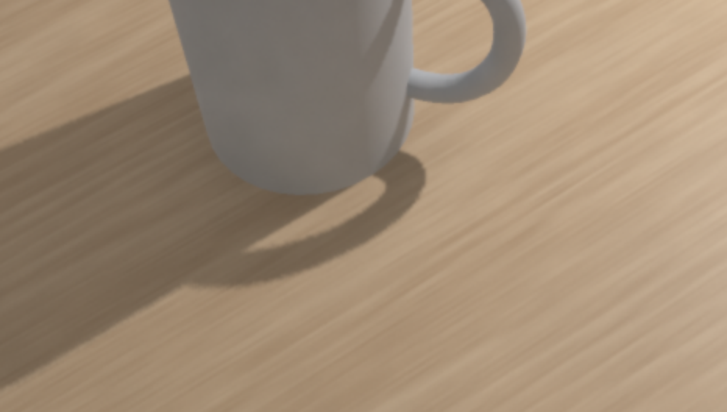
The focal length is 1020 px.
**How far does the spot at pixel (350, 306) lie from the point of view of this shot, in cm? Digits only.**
32.6

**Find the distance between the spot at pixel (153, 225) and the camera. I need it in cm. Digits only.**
34.9

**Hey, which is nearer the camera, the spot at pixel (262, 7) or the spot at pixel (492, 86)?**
spot at pixel (262, 7)

